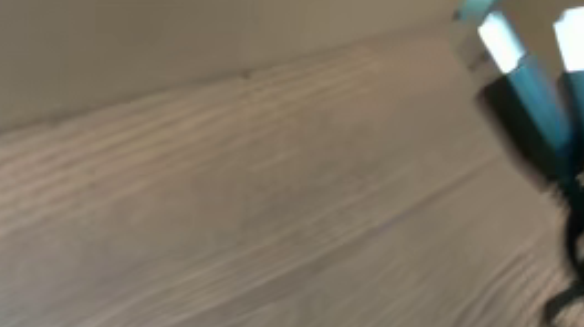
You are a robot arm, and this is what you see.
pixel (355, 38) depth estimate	70.2 cm.
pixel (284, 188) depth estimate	51.5 cm.
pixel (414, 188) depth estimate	58.5 cm.
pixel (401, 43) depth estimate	74.8 cm.
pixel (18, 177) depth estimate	42.4 cm.
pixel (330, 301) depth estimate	45.9 cm.
